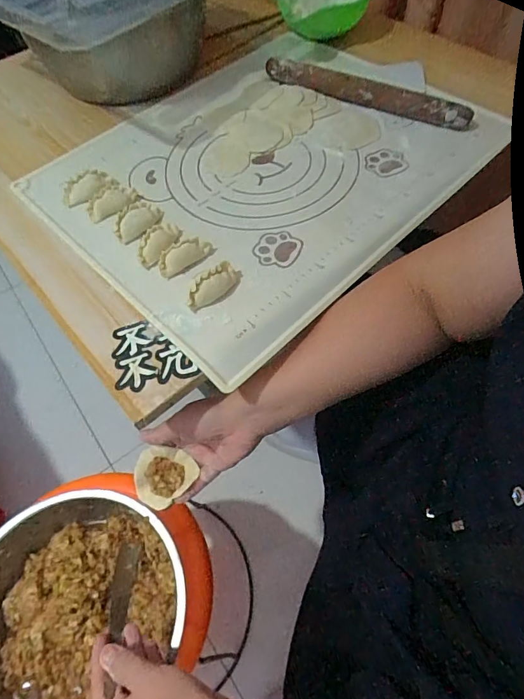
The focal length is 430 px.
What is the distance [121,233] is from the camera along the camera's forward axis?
456 mm

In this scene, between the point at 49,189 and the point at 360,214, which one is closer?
the point at 360,214

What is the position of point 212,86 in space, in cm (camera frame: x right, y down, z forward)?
(-7.2, -38.6, 62.6)

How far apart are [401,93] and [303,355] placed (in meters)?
0.378

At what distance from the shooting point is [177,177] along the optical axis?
0.526 meters

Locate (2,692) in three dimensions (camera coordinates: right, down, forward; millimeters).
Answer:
(-255, 337, 424)

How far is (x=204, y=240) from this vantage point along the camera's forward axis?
447mm

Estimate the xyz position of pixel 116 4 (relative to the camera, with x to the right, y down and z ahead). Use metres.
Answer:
(-0.156, -0.370, 0.458)

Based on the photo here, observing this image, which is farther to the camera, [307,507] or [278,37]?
[307,507]

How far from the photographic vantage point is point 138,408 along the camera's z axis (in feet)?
1.181

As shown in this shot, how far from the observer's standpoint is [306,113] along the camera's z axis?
561 millimetres

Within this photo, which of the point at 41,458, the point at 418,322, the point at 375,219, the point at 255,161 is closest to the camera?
the point at 418,322

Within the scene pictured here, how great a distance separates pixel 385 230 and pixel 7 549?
1.731 ft

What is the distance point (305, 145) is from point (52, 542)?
1.839 ft

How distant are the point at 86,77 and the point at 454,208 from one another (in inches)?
19.71

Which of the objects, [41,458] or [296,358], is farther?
[41,458]

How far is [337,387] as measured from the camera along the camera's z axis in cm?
39.7

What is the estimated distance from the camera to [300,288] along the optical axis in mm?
415

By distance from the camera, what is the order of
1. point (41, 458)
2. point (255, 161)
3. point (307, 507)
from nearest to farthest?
point (255, 161) → point (307, 507) → point (41, 458)

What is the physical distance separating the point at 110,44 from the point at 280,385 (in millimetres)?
453

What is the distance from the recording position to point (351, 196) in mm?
481

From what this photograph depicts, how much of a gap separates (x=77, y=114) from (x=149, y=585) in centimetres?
61.8

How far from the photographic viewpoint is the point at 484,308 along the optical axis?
0.362 m
